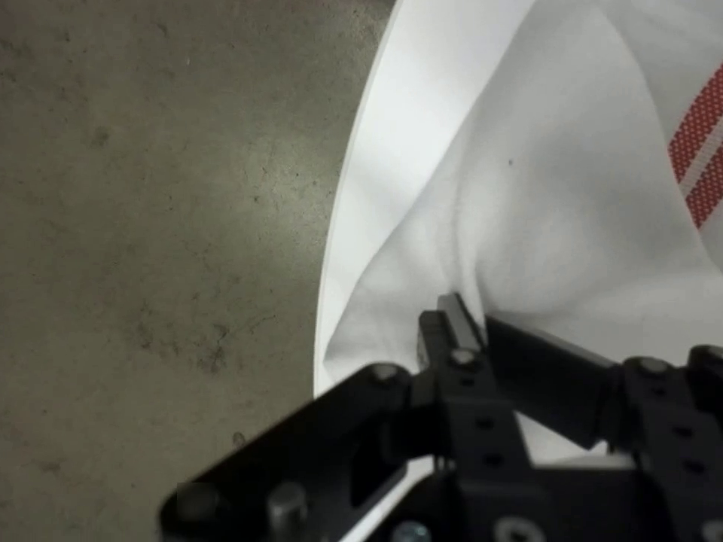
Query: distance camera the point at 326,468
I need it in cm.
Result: 9.8 cm
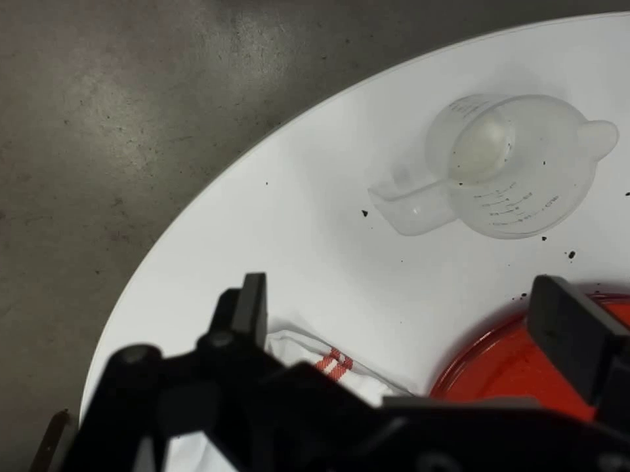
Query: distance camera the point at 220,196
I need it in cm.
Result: 36.2 cm
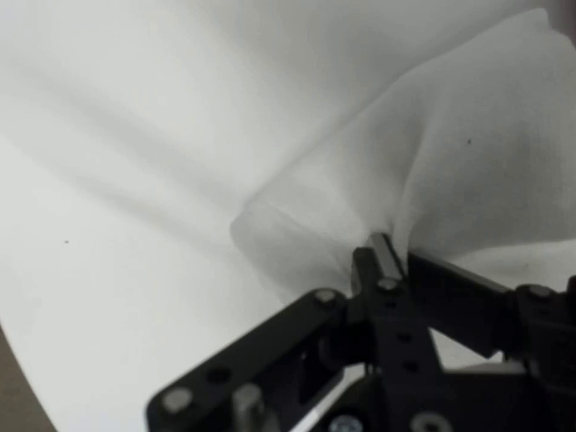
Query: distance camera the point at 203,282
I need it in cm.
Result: 21.3 cm
